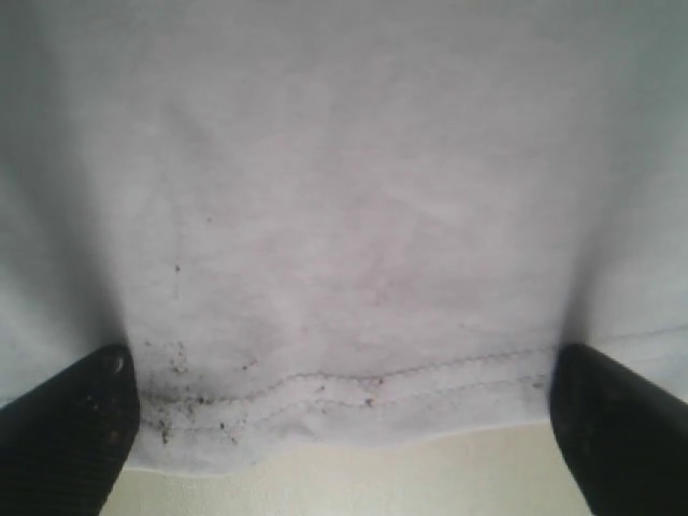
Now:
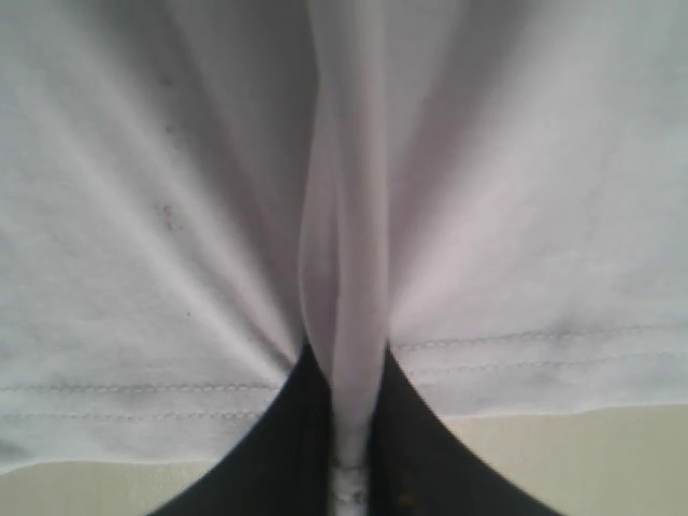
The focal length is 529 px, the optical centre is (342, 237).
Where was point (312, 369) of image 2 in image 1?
on the gripper
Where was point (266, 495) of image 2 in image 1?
on the gripper
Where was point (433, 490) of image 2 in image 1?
on the gripper
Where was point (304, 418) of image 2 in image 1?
on the gripper
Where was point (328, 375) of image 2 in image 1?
on the gripper
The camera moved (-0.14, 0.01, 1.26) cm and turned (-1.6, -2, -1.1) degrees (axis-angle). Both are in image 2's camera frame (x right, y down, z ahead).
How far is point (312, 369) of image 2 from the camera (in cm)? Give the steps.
In image 1: it moves with the camera, so can't triangulate
Depth ≈ 10.3 cm
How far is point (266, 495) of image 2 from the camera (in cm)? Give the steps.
In image 1: it moves with the camera, so can't triangulate
Depth ≈ 6.4 cm
